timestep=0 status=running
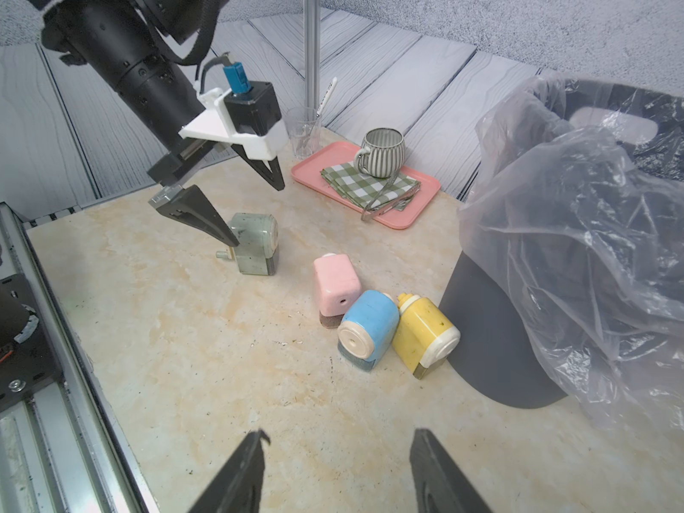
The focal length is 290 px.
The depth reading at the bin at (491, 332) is 29.8 centimetres.
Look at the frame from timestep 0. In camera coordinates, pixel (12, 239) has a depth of 48.7 centimetres.
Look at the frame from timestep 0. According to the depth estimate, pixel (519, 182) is 19.9 centimetres from the camera.
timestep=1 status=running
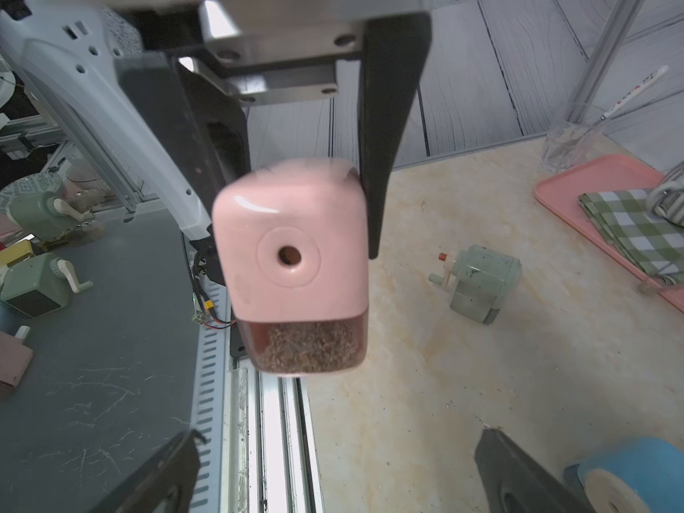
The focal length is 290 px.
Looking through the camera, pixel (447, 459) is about 31.9 centimetres away.
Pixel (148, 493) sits 6.6 centimetres from the camera.
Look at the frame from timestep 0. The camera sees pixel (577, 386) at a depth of 21.8 centimetres.
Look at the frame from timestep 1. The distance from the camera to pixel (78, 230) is 63.8 centimetres.
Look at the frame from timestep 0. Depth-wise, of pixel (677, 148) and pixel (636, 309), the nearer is pixel (636, 309).
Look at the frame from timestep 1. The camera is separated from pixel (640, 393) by 35.7 centimetres.
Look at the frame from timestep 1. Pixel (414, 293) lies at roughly 48.5 centimetres from the camera.
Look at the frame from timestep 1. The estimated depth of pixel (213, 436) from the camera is 34.7 centimetres.
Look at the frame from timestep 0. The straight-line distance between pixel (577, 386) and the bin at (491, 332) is 8.6 centimetres.
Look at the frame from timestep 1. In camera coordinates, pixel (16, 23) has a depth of 23.9 centimetres.
